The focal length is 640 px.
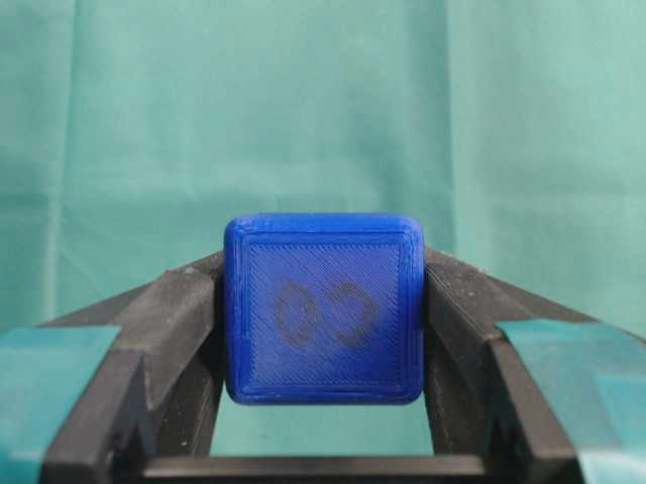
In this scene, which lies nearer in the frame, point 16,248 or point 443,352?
point 443,352

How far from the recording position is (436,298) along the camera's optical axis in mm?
133

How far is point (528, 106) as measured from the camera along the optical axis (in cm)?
41.3

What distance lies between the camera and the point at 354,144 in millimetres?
410

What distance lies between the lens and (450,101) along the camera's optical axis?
16.28 inches

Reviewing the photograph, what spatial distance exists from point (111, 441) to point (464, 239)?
1.112ft

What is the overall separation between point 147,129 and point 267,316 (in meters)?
0.30

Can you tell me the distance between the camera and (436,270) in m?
0.14

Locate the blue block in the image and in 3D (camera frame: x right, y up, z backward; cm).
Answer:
[324, 309], at (0.3, -1.5, -13.6)

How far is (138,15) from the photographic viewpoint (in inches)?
16.54

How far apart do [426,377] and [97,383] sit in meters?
0.08

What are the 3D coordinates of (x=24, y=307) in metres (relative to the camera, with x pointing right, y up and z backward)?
(-0.175, -0.042, -0.391)

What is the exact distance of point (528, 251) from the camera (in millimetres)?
400

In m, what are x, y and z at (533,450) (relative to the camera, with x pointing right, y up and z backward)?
(0.030, -0.029, -0.086)

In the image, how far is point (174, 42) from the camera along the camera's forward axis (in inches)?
16.47

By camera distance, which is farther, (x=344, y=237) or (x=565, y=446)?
(x=344, y=237)

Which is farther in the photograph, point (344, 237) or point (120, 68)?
point (120, 68)

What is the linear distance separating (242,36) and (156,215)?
13.0 cm
